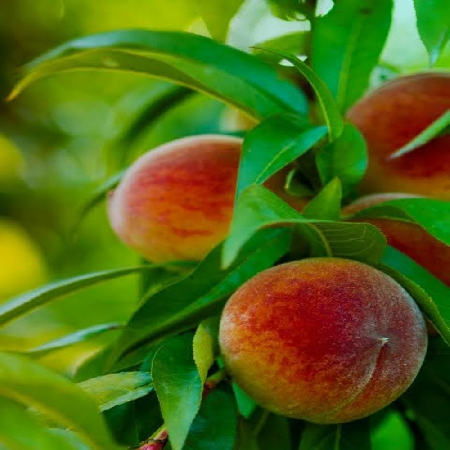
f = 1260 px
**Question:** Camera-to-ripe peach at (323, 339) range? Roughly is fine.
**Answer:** Somewhere near 394 mm.

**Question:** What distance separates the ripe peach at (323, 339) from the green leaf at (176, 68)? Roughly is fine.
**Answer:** Looks like 125 mm.

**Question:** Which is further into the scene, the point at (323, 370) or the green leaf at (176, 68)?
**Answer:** The green leaf at (176, 68) sits farther back.

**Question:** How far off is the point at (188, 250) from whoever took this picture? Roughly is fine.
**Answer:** Estimated at 500 mm.

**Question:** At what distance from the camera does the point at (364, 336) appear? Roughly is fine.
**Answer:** The point at (364, 336) sits about 397 mm away.

